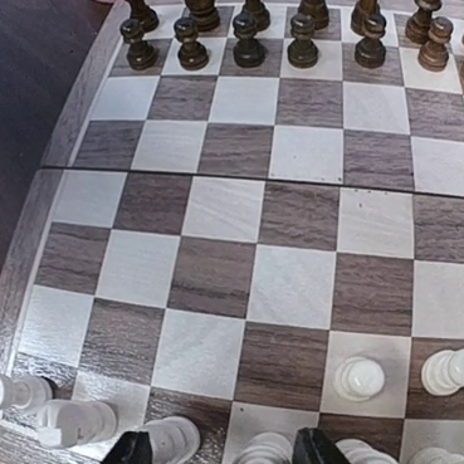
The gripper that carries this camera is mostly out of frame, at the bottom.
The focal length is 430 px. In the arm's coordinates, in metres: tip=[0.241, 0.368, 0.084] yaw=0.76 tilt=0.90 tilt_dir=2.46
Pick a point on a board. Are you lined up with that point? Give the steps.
Board: pixel (233, 232)
Where the gripper would land if lowered vertically: (245, 443)
Gap right in the picture ≈ -0.001 m
Gap up in the picture ≈ 0.080 m
Picture right, in the arm's axes = (cos(yaw), sin(yaw)) = (cos(0.76), sin(0.76)) = (0.725, 0.689)
Picture up, in the arm's axes = (-sin(yaw), cos(yaw)) = (-0.689, 0.725)
Move = gap right · picture right + gap up · picture up = -0.001 · (0.725, 0.689) + 0.080 · (-0.689, 0.725) = (-0.056, 0.057) m
Goal = tip + move = (0.241, 0.368) + (-0.056, 0.057) = (0.185, 0.425) m
Length of the move = √((-0.056)² + 0.057²) = 0.080 m
Lined up (within 0.02 m)? 0.080 ≥ 0.02, so no
